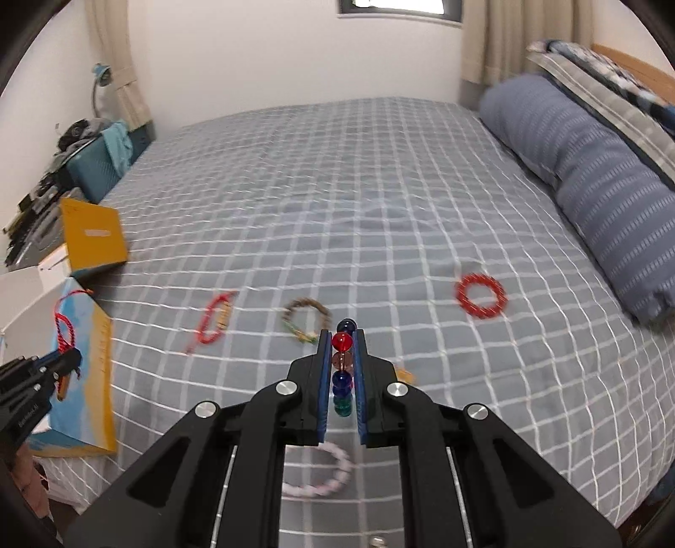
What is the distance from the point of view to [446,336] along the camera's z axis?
0.279m

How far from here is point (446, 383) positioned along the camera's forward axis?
242 mm

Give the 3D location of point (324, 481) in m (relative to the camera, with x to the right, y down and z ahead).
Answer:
(-0.019, 0.192, 0.184)

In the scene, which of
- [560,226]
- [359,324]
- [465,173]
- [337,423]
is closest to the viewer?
[337,423]

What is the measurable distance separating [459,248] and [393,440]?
372 mm

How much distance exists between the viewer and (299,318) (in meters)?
0.309

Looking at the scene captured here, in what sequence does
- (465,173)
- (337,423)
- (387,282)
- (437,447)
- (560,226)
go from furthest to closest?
(465,173) > (560,226) > (387,282) > (337,423) > (437,447)

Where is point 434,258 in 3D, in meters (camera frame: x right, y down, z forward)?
(0.134, -0.024, 0.370)

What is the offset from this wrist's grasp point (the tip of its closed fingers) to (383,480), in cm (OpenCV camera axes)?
(3.5, 15.3, 5.3)

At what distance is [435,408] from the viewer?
0.211 feet

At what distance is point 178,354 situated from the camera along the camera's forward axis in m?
0.274

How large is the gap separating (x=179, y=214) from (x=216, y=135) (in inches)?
19.43

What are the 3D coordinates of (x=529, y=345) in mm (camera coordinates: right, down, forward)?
(227, 87, 251)

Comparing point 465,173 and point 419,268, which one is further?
point 465,173

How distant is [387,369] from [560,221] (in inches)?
23.53

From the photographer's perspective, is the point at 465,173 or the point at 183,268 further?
the point at 465,173

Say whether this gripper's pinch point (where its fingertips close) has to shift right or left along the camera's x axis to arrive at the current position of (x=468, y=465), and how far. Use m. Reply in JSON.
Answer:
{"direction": "right", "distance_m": 0.031}

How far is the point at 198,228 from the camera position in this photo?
1.531 feet

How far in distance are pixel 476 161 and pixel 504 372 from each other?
59.2 centimetres

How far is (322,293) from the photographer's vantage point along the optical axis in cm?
33.4

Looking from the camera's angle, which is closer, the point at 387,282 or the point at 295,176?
the point at 387,282

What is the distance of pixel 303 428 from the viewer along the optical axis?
6.2cm

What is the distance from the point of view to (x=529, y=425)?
193 mm

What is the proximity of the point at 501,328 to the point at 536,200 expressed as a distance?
0.417m

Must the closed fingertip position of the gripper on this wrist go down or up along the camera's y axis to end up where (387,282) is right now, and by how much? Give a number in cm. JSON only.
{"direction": "up", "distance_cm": 2.6}

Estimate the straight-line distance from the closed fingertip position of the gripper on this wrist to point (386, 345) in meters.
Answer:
0.160

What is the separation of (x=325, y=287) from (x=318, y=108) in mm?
843
